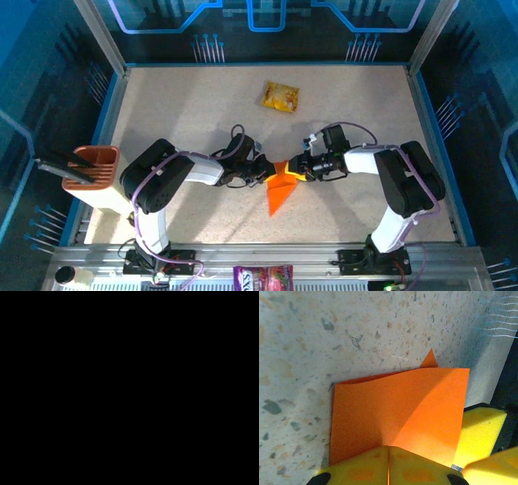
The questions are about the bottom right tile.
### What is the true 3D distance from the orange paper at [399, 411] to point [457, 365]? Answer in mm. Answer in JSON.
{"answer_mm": 90}

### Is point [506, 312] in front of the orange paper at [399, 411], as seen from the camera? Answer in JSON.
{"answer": false}

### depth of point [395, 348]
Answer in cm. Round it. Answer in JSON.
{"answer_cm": 8}

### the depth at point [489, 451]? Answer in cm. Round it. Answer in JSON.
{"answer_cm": 14}

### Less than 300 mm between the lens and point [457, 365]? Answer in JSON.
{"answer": true}

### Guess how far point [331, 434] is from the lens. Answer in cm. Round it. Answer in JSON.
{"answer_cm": 6}

